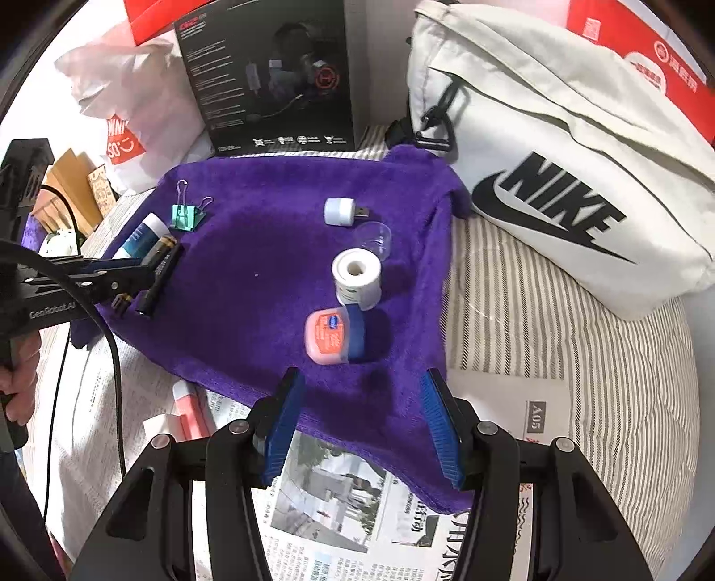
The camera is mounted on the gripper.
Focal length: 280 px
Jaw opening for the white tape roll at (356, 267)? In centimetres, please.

2.7

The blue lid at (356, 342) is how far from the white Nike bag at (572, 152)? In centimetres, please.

19.1

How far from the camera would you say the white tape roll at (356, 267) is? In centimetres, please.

16.9

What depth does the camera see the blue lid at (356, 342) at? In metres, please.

0.152

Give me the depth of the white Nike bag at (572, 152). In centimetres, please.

12.2

